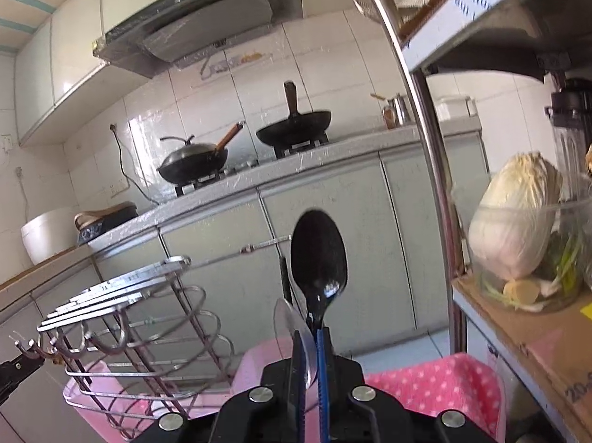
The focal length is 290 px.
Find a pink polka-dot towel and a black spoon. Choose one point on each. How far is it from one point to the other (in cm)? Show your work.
Pink polka-dot towel: at (454, 382), depth ≈ 27.0 cm
Black spoon: at (317, 250), depth ≈ 16.2 cm
Offset in the image plane ≈ 20.6 cm
Depth offset = 27.0 − 16.2 = 10.8 cm
Straight-line distance = √(offset in the image plane² + depth offset²) = √(20.6² + 10.8²) = 23.3 cm
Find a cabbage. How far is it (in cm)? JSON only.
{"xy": [509, 231], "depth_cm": 28.4}
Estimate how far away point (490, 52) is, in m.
0.280
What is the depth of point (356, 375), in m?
0.093
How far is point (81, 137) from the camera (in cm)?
130.4
